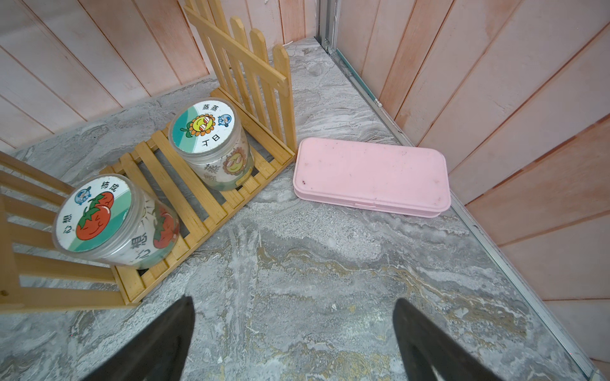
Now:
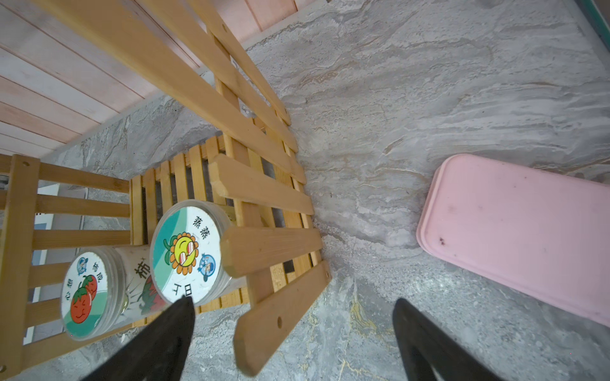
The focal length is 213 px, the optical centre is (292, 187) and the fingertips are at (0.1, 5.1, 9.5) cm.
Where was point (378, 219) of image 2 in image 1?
[271, 187]
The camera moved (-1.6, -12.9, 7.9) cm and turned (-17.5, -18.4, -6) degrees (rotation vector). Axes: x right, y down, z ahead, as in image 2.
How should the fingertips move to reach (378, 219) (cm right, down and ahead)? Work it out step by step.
Match in image 1: (271, 187)
Lens distortion: small
Without the rotation = (271, 187) rotated by (17.5, 18.4, 6) degrees = (345, 120)
Shift in y = 120 − 219 = -99 px
Pixels from centre = 120 − 187 = -67 px
Depth = (focal length × move down − pixels from centre × move ahead) / shift = (213 × (-12.9) − (-67) × 7.9) / (-99) = (-2747.7 − (-529.3)) / (-99) = -2218.4 / (-99) = 22.4 cm
Right of the camera ≈ 9.0 cm
Down from the camera ≈ 3.1 cm
From the fingertips = (right, down, depth) − fingertips = (9.0, 3.1, 22.4) − (0.1, 5.1, 9.5) = (8.9, -2.0, 12.9) cm
Between the fingers? no
